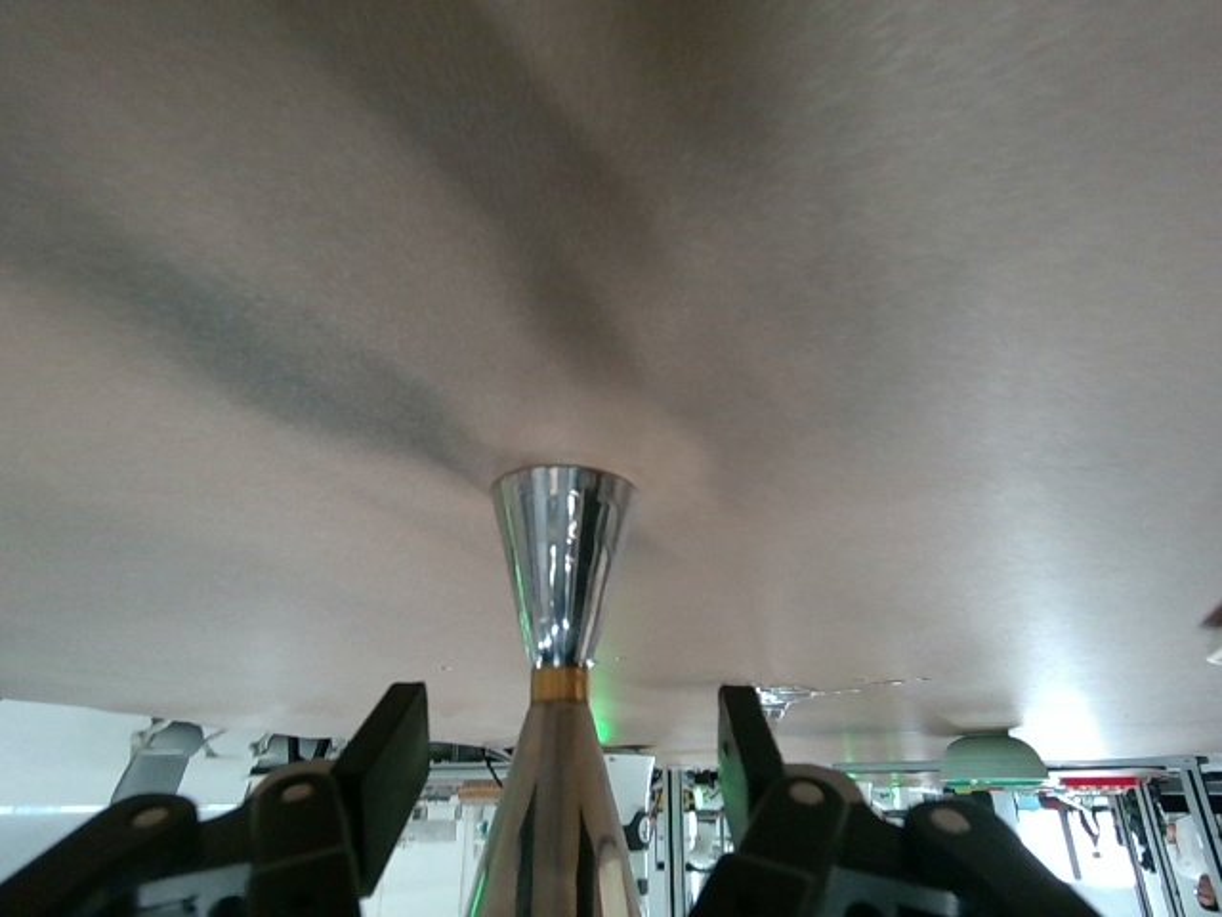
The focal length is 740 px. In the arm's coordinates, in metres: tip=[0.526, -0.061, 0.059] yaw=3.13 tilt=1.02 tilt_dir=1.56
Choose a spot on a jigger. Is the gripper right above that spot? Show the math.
Jigger: at (556, 629)
Going straight down, the gripper lands at: (570, 746)
Gap right in the image ≈ -0.004 m
Gap up in the image ≈ -0.010 m (measured parallel to the ground, though from here the point appears above the landing spot)
Image right, in the arm's axes = (cos(yaw), sin(yaw)) = (cos(3.13), sin(3.13)) = (-1.000, 0.012)
Image up, in the arm's axes = (-sin(yaw), cos(yaw)) = (-0.012, -1.000)
Move = gap right · image right + gap up · image up = -0.004 · (-1.000, 0.012) + (-0.010) · (-0.012, -1.000) = (0.004, 0.010) m
New position = tip + move = (0.526, -0.061) + (0.004, 0.010) = (0.530, -0.051) m
Length of the move = √(0.004² + 0.010²) = 0.011 m
Lined up (within 0.02 m)? 0.011 < 0.02, so yes
